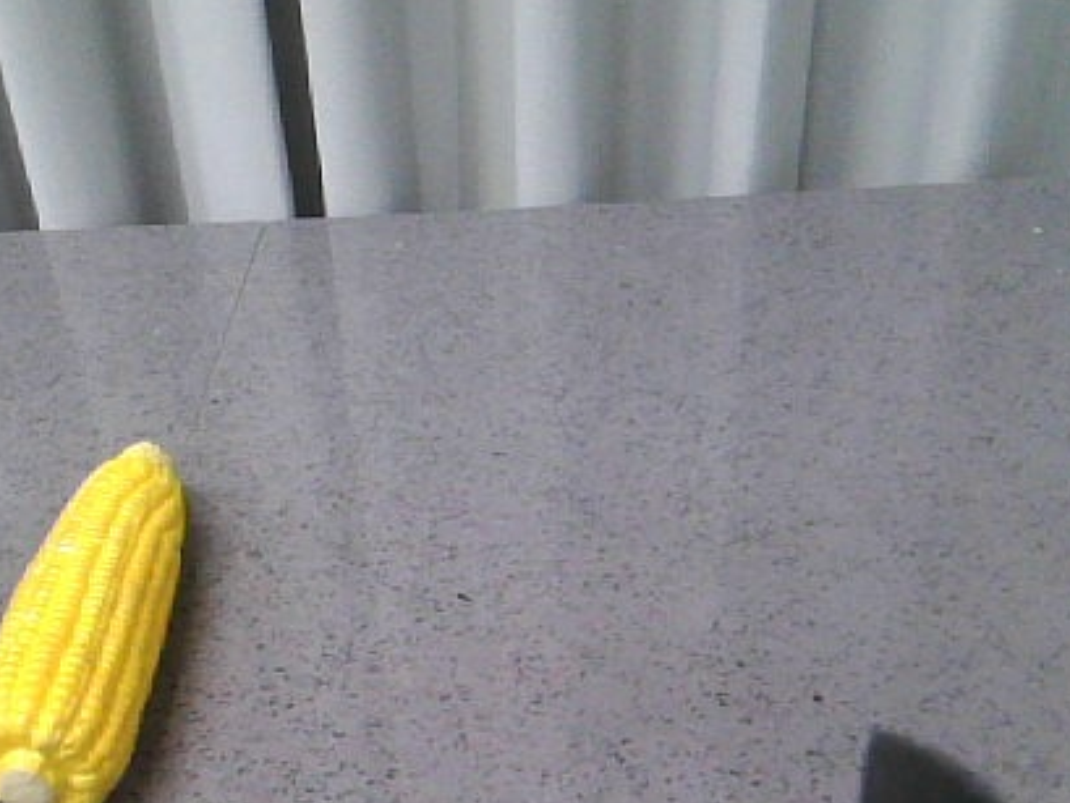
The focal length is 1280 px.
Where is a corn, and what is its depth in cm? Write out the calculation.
Pixel: (61, 686)
Edges: (13, 594), (156, 664)
Size in pixels = √((156 − 13)² + (664 − 594)²) = 159 px
True size ≈ 4.9 cm
Distance from the camera = focal length × true size ÷ size in pixels = 1280 × 4.9 ÷ 159 = 39.4 cm
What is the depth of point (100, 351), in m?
0.642
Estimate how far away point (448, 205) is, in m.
0.781
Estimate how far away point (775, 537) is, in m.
0.480
